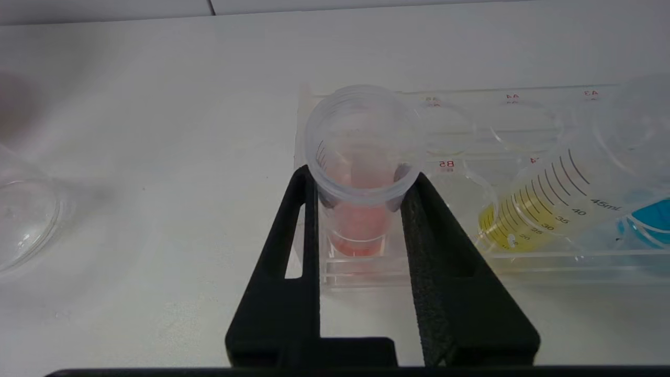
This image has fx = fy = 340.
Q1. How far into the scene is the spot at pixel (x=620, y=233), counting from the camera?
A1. About 18.8 cm.

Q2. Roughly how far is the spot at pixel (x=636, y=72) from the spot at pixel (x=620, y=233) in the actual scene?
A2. About 15.7 cm.

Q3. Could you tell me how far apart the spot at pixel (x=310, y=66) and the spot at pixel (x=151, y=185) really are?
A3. About 15.4 cm.

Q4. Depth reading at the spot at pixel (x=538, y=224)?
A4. About 14.6 cm.

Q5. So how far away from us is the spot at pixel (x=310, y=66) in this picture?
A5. About 28.1 cm.

